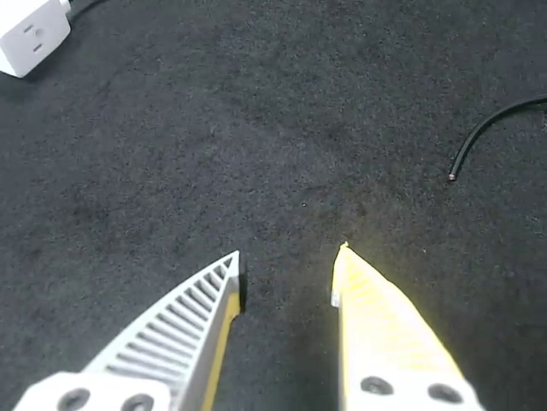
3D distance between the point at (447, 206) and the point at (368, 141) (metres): 0.050
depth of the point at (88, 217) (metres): 0.183
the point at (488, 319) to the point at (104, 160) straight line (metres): 0.191
